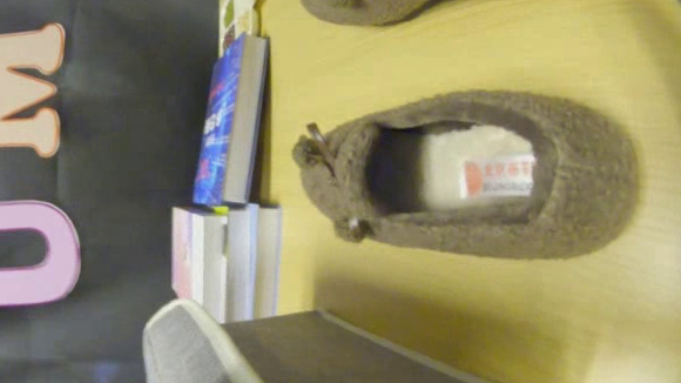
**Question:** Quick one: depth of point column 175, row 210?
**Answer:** Approx. 23.0 inches

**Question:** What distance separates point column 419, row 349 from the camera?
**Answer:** Approx. 9.6 inches

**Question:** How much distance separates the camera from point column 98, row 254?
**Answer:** Approx. 28.3 inches

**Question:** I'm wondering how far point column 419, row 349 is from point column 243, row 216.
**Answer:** Approx. 11.1 inches

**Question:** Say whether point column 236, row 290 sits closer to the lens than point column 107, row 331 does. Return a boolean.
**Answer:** True

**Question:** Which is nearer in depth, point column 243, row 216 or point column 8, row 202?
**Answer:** Point column 243, row 216

